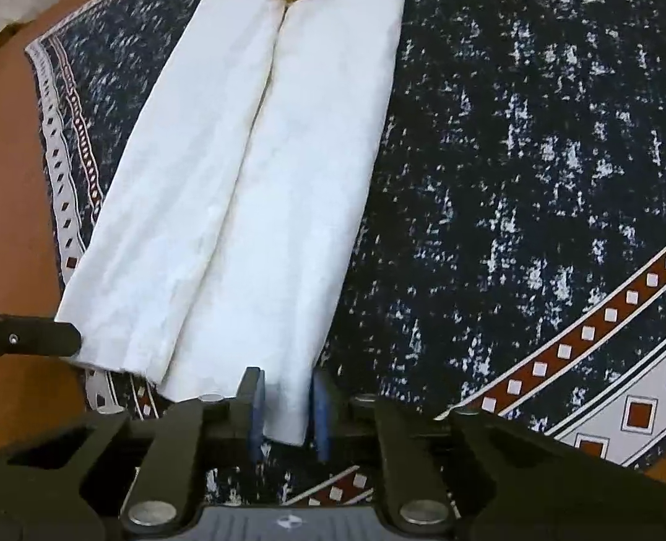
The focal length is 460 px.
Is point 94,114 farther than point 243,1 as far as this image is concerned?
Yes

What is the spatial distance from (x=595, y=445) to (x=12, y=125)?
622 mm

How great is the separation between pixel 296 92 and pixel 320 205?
7.7 cm

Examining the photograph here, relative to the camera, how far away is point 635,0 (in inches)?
6.70

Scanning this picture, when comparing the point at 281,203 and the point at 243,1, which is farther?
the point at 243,1

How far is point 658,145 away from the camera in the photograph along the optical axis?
0.147 m

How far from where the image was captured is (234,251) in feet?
0.619

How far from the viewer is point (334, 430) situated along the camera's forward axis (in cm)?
9.0

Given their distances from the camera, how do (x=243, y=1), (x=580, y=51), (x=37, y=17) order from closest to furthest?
(x=580, y=51) < (x=243, y=1) < (x=37, y=17)

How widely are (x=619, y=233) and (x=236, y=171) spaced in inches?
6.33

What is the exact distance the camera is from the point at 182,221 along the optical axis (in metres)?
0.205

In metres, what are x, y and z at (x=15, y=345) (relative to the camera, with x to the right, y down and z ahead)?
(-0.150, 0.036, 0.181)

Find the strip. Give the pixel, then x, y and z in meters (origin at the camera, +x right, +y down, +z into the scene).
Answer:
[251,188], at (-0.035, -0.036, 0.198)

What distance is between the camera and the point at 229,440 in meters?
0.087

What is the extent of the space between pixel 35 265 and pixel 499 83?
32.7 cm

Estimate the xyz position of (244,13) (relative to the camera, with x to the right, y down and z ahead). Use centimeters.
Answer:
(-5.6, -17.5, 27.7)

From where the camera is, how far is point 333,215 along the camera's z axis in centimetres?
19.1

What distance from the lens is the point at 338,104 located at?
0.217m
